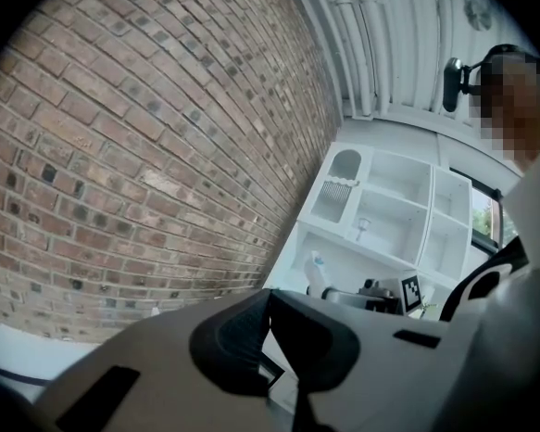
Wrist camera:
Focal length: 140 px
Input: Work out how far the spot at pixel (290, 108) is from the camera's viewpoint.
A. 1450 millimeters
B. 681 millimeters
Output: B
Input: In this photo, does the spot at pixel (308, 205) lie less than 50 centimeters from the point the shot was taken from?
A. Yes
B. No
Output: B
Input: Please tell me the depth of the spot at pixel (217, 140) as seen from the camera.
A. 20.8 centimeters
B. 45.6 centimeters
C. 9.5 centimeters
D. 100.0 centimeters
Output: B
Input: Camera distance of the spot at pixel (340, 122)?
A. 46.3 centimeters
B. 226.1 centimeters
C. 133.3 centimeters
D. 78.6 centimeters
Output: C
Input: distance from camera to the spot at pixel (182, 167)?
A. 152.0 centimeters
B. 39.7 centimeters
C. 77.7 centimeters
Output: B
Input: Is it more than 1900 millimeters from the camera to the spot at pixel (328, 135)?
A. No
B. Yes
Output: A
